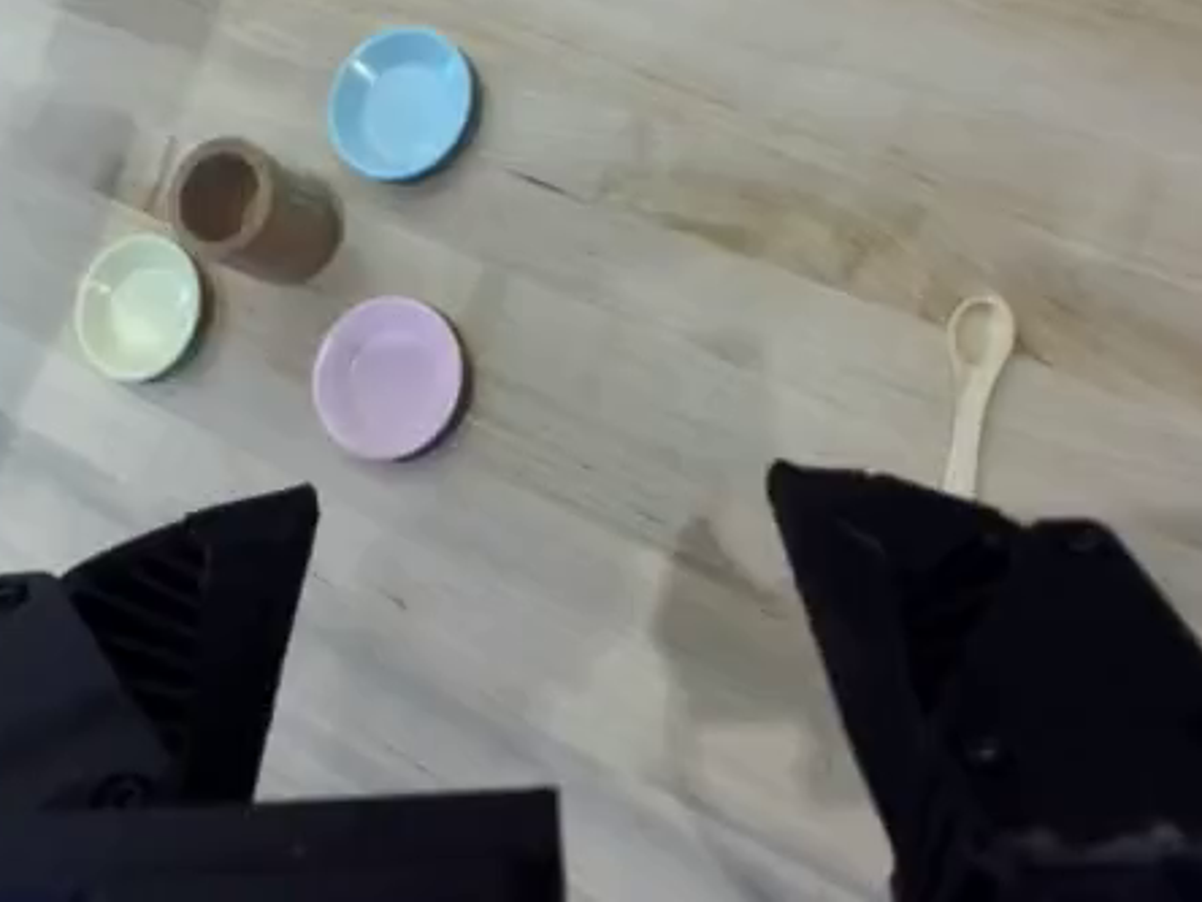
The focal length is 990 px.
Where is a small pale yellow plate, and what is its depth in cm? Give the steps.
Location: (139, 288)
Edges: (138, 234), (138, 380)
Size in the image = 380 - 234 = 146 px
Real size ≈ 8.0 cm
Distance from the camera = focal length · real size / size in the image = 990 · 8.0 / 146 = 54.2 cm
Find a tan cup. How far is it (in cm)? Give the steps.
Location: (255, 215)
Edges: (176, 172), (329, 258)
Size in the image = √((329 - 176)² + (258 - 172)²) = 176 px
Real size ≈ 8.2 cm
Distance from the camera = focal length · real size / size in the image = 990 · 8.2 / 176 = 46.1 cm
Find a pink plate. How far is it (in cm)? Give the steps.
Location: (388, 375)
Edges: (389, 299), (389, 459)
Size in the image = 459 - 299 = 160 px
Real size ≈ 7.7 cm
Distance from the camera = focal length · real size / size in the image = 990 · 7.7 / 160 = 47.6 cm
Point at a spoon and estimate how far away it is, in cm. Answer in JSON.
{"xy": [984, 320], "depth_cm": 40.1}
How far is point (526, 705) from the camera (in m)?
0.45
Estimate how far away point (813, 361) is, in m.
0.42
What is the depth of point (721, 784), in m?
0.41
